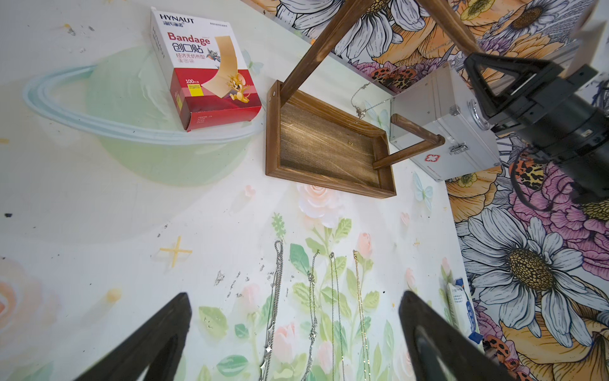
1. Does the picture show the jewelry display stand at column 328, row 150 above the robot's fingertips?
Yes.
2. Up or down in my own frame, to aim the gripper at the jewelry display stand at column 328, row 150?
Go down.
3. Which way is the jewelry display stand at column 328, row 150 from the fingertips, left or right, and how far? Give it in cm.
Best guess: 6.3 cm to the right.
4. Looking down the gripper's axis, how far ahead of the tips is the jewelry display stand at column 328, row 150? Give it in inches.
Something like 14.0 in.
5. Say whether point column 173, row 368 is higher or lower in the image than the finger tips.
Point column 173, row 368 is lower in the image.
